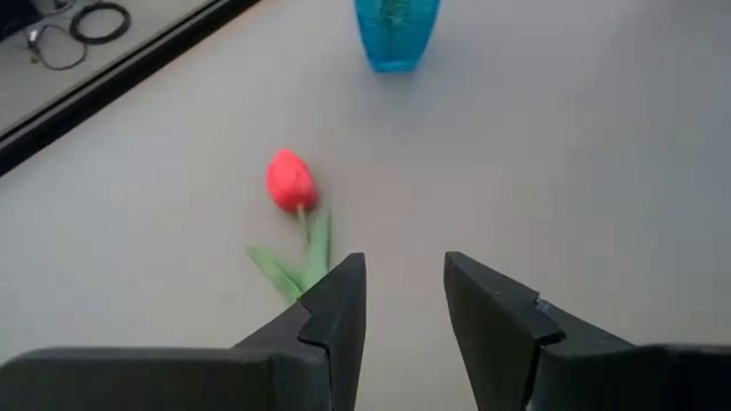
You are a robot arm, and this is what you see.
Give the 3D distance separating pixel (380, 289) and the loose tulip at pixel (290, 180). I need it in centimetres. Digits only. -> 9.7
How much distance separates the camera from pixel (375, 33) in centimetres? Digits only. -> 29.9
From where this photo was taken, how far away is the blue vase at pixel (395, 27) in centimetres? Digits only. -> 29.0
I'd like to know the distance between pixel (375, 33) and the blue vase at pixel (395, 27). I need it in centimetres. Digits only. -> 1.8
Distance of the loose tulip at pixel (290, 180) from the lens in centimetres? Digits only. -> 25.8
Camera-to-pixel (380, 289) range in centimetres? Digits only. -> 24.9
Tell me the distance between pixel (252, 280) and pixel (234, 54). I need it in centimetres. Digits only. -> 24.0
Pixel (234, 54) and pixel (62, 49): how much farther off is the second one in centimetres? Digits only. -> 134.2
